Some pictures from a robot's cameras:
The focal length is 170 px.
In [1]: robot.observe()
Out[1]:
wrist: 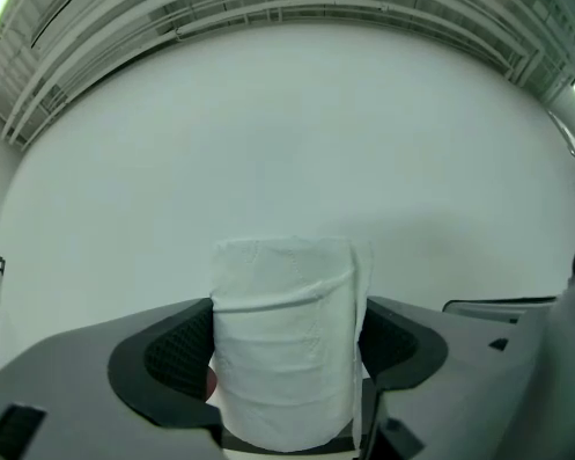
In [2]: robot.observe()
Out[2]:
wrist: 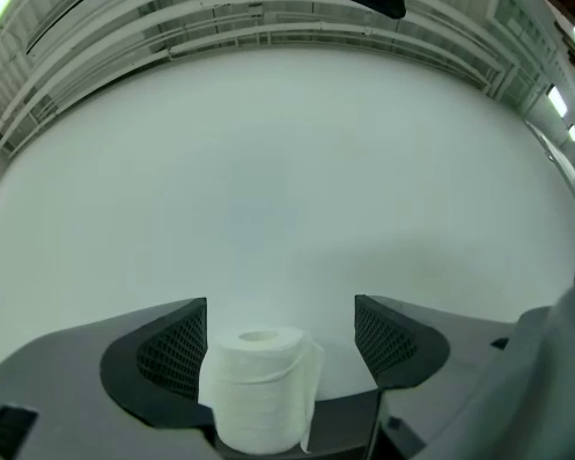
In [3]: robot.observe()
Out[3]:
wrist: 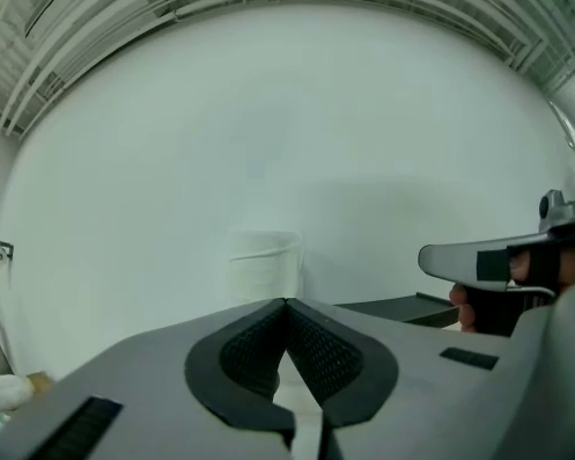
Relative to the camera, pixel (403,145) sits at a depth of 30.0 cm.
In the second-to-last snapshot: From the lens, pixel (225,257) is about 24.9 cm away.
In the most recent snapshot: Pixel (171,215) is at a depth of 29.3 cm.
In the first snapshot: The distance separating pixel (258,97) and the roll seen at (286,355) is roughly 48.2 cm.
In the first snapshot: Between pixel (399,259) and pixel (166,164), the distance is 44.8 cm.
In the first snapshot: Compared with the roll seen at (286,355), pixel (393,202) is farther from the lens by 15.8 cm.
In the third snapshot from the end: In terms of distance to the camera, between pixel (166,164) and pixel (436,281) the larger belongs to pixel (166,164).
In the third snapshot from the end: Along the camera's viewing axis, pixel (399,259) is 22.1 cm out.
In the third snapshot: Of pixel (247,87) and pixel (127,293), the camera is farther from pixel (247,87).
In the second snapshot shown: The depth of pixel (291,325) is 21.4 cm.
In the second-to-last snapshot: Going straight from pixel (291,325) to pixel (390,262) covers 17.0 cm.
